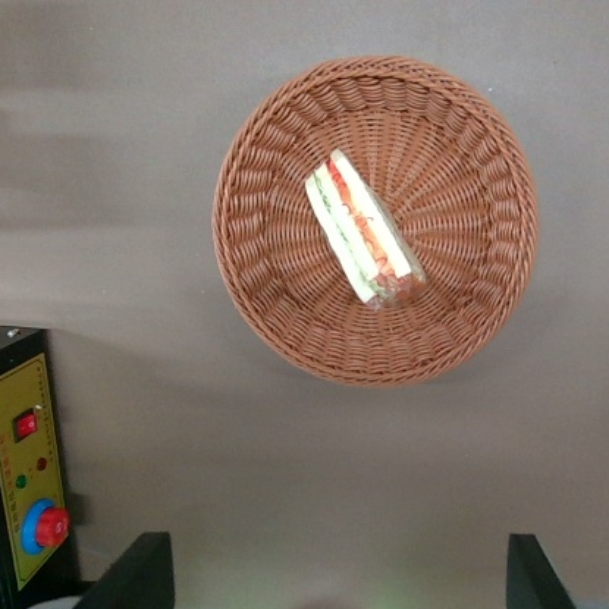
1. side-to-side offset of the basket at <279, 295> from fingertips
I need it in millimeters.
93mm left
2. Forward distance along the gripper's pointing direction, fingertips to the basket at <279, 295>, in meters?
Approx. 0.422m
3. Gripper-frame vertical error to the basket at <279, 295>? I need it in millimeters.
48mm up
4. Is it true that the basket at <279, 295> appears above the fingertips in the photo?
Yes
